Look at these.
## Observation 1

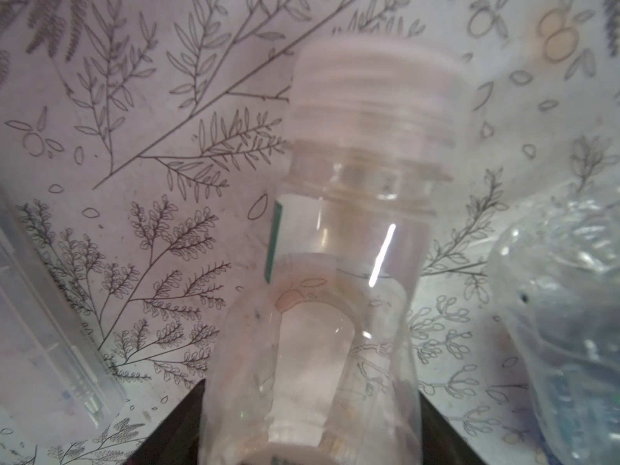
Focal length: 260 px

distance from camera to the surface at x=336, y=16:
82 mm
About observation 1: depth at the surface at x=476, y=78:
83 mm
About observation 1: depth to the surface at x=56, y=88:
93 mm
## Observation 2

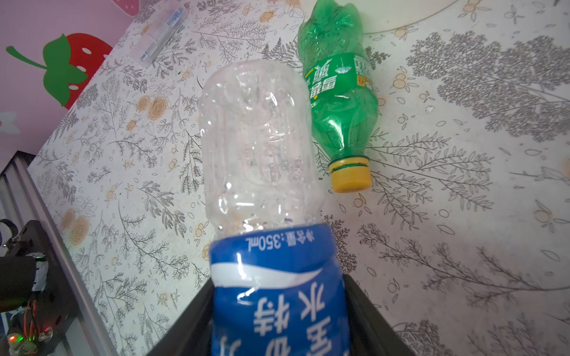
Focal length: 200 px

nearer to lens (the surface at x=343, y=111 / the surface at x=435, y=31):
the surface at x=343, y=111
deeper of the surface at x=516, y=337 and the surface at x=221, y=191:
the surface at x=516, y=337
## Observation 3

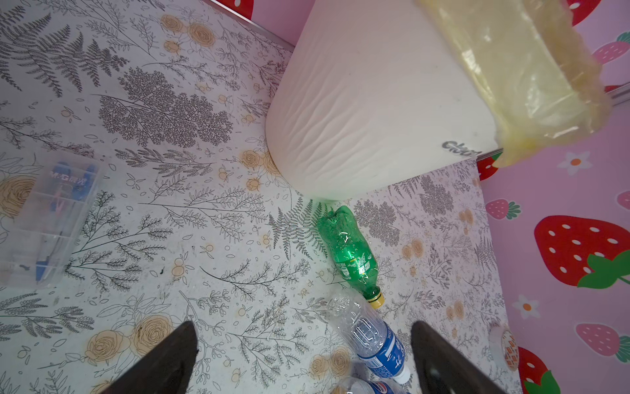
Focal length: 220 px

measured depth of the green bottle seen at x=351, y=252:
335 mm
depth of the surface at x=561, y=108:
138 mm
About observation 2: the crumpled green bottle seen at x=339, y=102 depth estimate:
149 mm
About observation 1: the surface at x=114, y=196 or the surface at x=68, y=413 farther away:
the surface at x=68, y=413
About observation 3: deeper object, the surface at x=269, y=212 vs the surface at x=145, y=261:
the surface at x=269, y=212
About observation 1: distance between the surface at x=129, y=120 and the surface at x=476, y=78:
117 mm
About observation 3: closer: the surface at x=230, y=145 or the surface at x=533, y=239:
the surface at x=230, y=145
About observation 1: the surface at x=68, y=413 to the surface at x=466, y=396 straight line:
201 mm
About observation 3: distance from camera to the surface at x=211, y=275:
284 mm
